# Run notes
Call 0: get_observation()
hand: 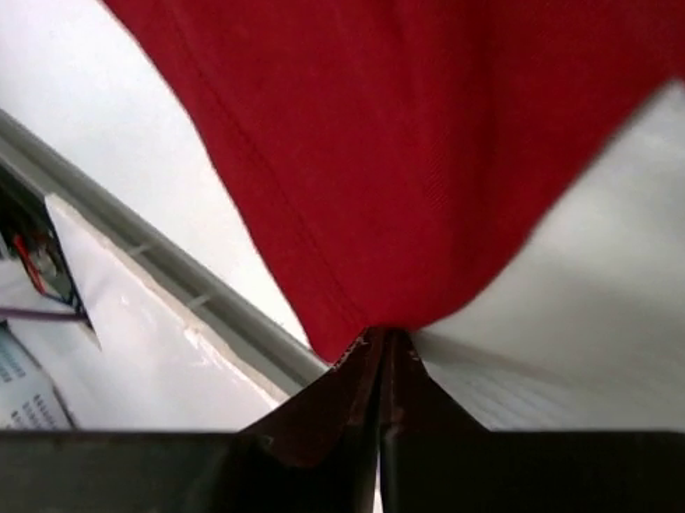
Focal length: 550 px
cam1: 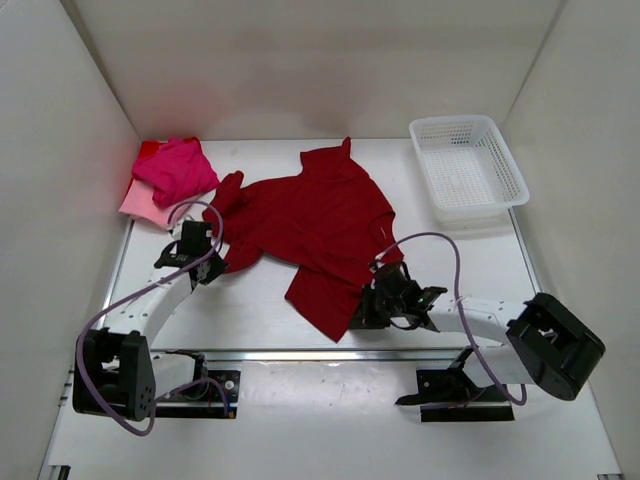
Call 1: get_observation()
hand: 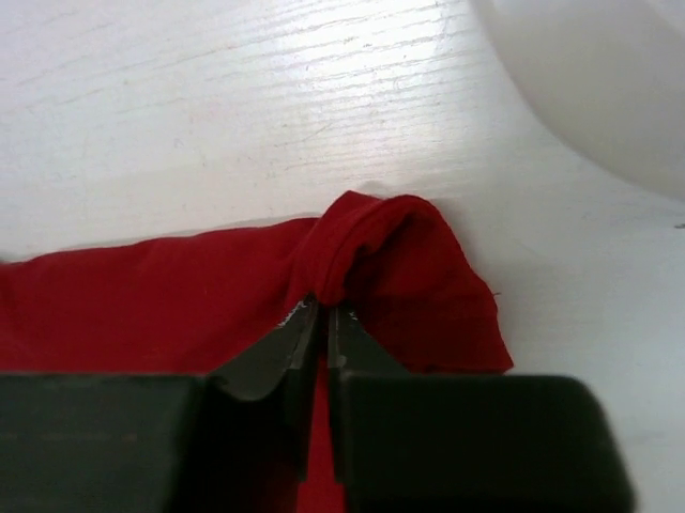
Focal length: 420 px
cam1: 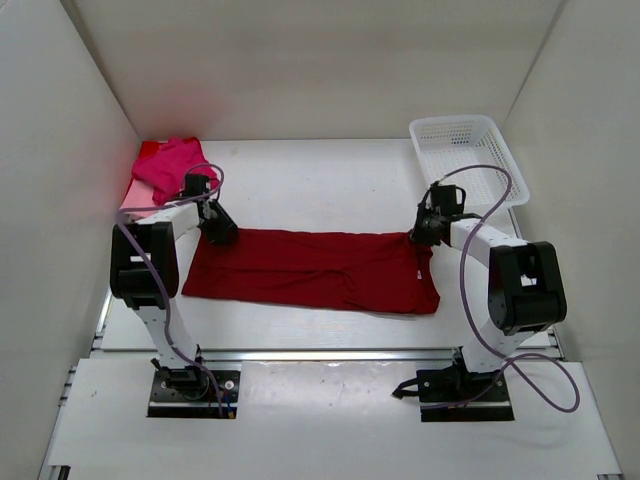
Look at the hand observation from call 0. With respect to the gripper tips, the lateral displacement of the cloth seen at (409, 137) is 0.6 centimeters right.
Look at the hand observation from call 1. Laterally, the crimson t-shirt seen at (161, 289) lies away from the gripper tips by 7.6 centimeters left.
